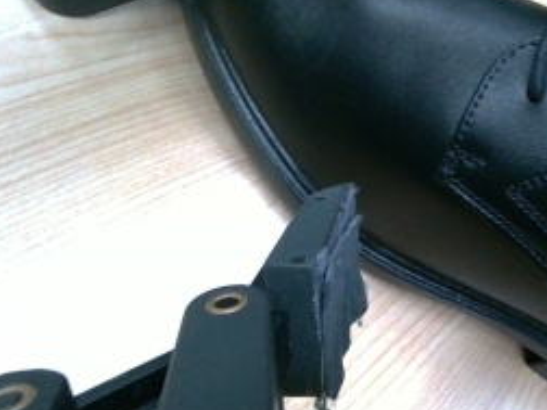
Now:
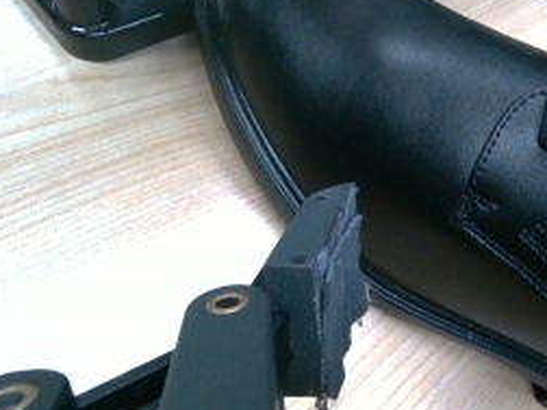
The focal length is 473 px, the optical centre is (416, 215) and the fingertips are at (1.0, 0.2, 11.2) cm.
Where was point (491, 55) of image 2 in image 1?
[480, 5]
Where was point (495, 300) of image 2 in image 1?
[483, 260]
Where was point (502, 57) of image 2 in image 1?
[491, 7]
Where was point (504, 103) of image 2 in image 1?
[492, 54]
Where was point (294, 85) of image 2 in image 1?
[275, 39]
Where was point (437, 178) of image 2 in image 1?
[422, 134]
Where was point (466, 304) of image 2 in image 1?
[454, 265]
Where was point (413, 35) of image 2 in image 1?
out of view
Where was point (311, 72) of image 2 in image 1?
[293, 24]
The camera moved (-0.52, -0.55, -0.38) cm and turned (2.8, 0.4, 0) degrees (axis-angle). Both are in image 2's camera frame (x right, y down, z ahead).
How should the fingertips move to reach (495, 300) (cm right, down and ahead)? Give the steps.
Match in image 1: (483, 260)
Lens distortion: small
Corrected for the turn = (483, 260) rotated by (-2.8, -0.4, 0) degrees = (480, 283)
Disparity in y = 283 - 300 = -17 px
Pixels from centre = 283 - 215 = 68 px
Depth = (focal length * move down - pixels from centre * move ahead) / disparity = (473 * (-0.55) - 68 * (-0.38)) / (-17) = (-260.15 - (-25.84)) / (-17) = -234.31 / (-17) = 13.8 cm
Right of the camera = (x - centre x) * depth / focal length = (495 - 416) * 13.8 / 473 = 2.3 cm
Down from the camera = (y - centre y) * depth / focal length = (300 - 215) * 13.8 / 473 = 2.5 cm
From the fingertips = (right, down, depth) - fingertips = (2.3, 2.5, 13.8) - (1.0, 0.2, 11.2) = (1.3, 2.3, 2.6) cm
Is that point where the fingertips would close? no
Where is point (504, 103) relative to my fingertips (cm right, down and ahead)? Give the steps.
Match in image 1: (492, 54)
Lens distortion: small
Corrected for the turn = (492, 54) rotated by (-2.8, -0.4, 0) degrees = (487, 80)
Disparity in y = 80 - 103 = -23 px
Pixels from centre = 80 - 215 = -135 px
Depth = (focal length * move down - pixels from centre * move ahead) / disparity = (473 * (-0.55) - (-135) * (-0.38)) / (-23) = (-260.15 - 51.3) / (-23) = -311.45 / (-23) = 13.5 cm
Right of the camera = (x - centre x) * depth / focal length = (504 - 416) * 13.5 / 473 = 2.5 cm
Down from the camera = (y - centre y) * depth / focal length = (103 - 215) * 13.5 / 473 = -3.2 cm
From the fingertips = (right, down, depth) - fingertips = (2.5, -3.2, 13.5) - (1.0, 0.2, 11.2) = (1.5, -3.4, 2.3) cm
Is that point where the fingertips would close? no
